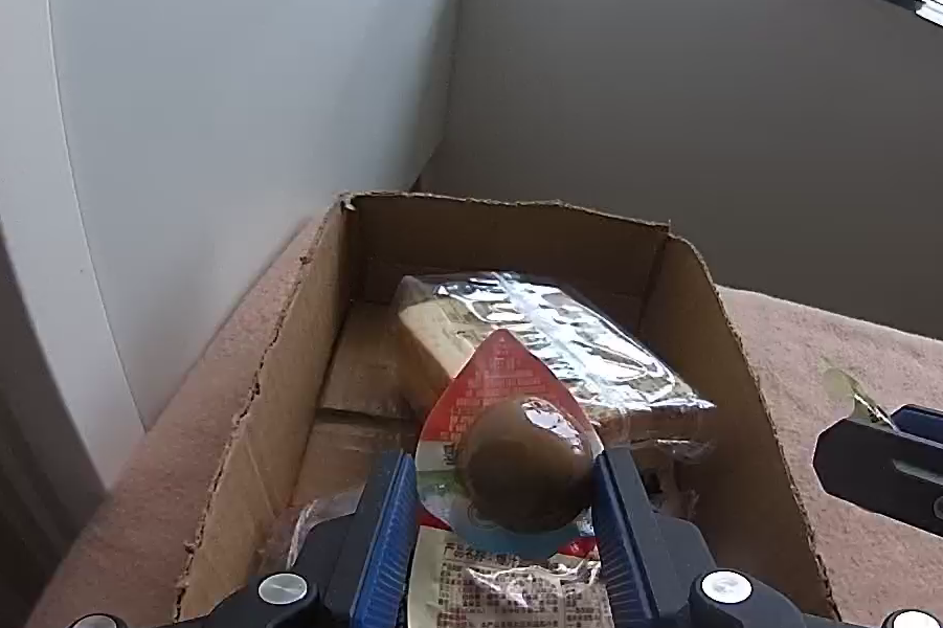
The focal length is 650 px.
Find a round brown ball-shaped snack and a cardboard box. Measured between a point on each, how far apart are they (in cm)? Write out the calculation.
Round brown ball-shaped snack: at (524, 462), depth ≈ 11.5 cm
Cardboard box: at (327, 405), depth ≈ 25.9 cm
Offset in the image plane ≈ 7.9 cm
Depth offset = 25.9 − 11.5 = 14.4 cm
Distance = √(offset in the image plane² + depth offset²) = √(7.9² + 14.4²) = 16.4 cm
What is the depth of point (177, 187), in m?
0.245
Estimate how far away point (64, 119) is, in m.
0.161
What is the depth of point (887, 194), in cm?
74.8
